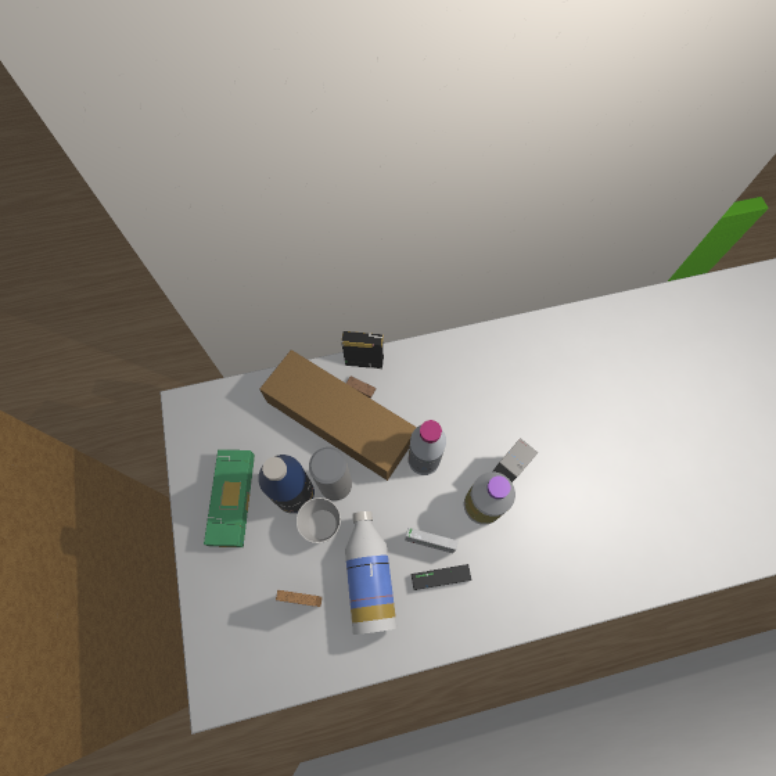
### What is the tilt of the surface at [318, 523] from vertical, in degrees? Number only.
89

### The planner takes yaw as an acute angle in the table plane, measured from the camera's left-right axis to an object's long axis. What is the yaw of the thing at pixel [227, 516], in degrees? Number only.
88

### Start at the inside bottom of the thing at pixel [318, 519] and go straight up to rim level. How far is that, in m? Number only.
0.046

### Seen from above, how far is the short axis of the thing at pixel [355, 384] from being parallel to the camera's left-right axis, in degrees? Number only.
63

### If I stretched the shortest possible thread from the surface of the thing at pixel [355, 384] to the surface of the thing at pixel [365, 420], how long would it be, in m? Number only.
0.014

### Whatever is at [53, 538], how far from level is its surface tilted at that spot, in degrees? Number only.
90

